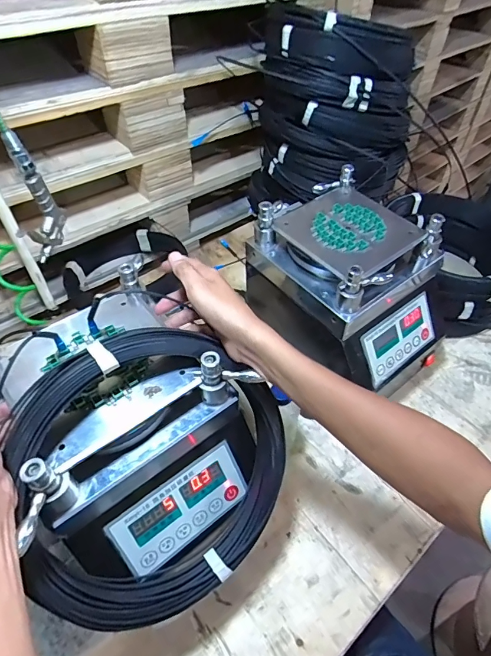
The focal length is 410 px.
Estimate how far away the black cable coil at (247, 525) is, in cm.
42.3
